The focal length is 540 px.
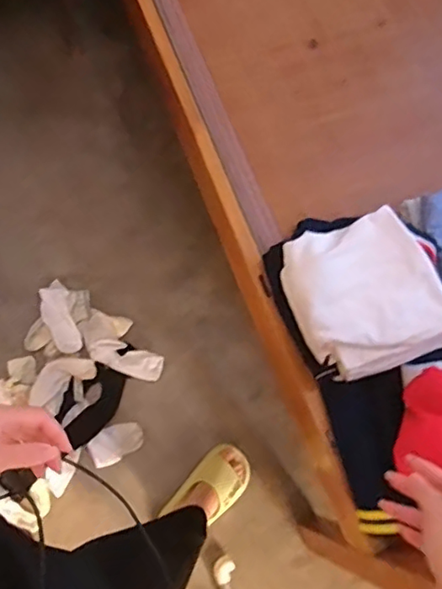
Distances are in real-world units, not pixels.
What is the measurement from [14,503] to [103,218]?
72.7 cm

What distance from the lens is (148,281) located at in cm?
134.2

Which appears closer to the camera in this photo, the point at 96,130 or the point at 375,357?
the point at 375,357

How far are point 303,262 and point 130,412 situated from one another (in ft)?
2.048

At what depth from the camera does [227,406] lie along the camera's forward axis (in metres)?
1.297

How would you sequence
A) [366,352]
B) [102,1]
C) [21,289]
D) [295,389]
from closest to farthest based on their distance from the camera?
1. [366,352]
2. [295,389]
3. [21,289]
4. [102,1]

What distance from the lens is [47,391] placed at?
119.5cm

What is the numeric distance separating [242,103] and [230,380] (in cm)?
62.6

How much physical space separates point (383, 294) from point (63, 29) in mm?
1181

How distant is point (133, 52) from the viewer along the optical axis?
4.777 ft

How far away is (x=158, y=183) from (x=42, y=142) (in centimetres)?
35.0

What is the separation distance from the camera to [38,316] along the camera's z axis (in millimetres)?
1250

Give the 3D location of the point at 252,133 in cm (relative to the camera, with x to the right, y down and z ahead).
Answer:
(5.7, -31.7, 107.1)

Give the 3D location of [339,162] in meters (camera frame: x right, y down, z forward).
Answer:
(0.218, -0.252, 1.064)

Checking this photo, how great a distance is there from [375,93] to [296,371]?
0.604 m

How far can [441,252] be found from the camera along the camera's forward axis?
0.949 metres

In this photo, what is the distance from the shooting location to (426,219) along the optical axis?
970 mm

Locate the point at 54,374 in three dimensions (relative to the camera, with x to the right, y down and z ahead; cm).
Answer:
(-39.2, 18.6, 121.6)

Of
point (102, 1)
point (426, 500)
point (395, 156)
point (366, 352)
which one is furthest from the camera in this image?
point (102, 1)

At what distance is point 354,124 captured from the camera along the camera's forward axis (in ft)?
3.617

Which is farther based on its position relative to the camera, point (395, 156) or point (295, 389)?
point (395, 156)

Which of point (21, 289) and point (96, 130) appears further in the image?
point (96, 130)

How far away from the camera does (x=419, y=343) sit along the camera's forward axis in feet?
2.774
